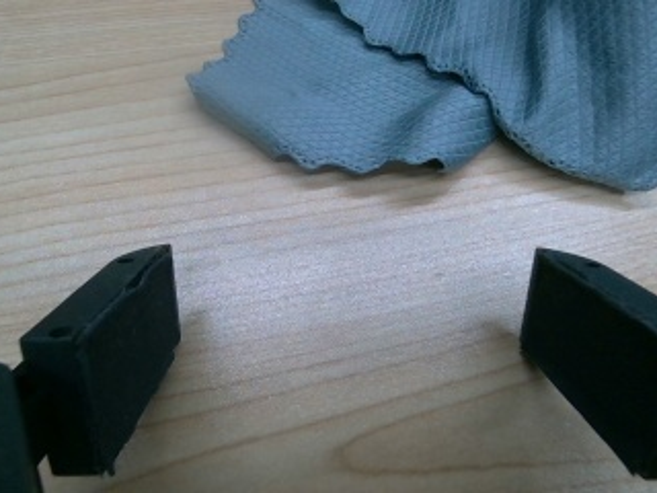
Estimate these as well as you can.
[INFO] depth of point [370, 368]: 9.9 cm
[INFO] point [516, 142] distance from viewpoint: 12.4 cm
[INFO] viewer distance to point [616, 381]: 6.9 cm
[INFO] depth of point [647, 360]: 6.3 cm
